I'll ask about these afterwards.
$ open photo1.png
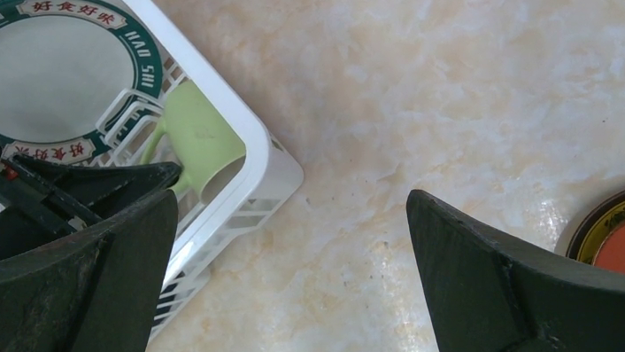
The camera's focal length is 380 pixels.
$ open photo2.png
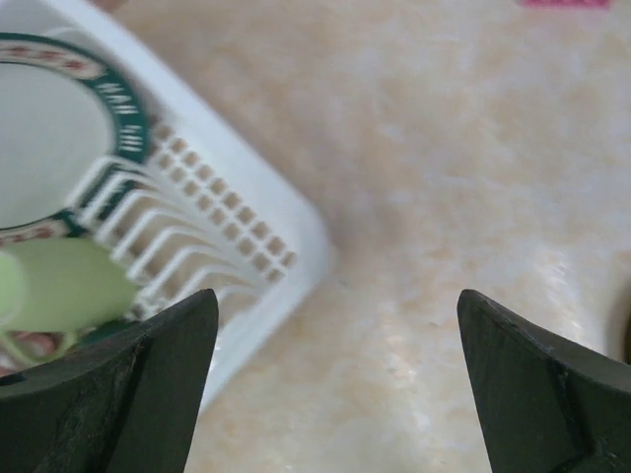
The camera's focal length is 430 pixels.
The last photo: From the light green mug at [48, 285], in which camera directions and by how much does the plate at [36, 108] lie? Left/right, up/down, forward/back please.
left 7 mm, then up 132 mm, then back 3 mm
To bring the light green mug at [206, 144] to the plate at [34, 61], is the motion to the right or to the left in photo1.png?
left
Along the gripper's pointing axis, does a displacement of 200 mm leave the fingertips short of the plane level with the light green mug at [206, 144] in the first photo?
no
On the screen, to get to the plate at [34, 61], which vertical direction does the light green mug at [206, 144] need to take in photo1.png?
up
